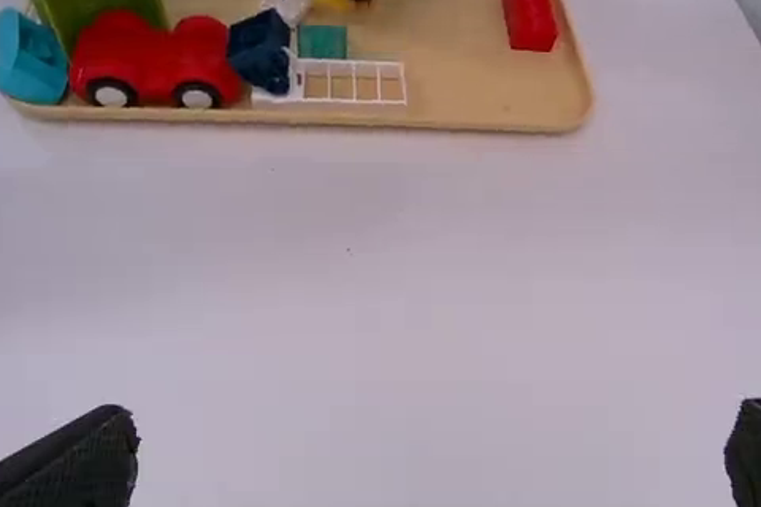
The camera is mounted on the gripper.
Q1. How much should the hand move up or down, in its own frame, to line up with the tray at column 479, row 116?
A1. Down 54 mm.

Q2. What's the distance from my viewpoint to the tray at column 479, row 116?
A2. About 420 mm.

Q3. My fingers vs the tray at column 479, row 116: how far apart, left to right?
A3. Right 29 mm.

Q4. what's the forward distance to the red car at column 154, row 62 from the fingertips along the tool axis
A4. About 292 mm.

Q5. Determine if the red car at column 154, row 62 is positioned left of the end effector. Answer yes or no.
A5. Yes.

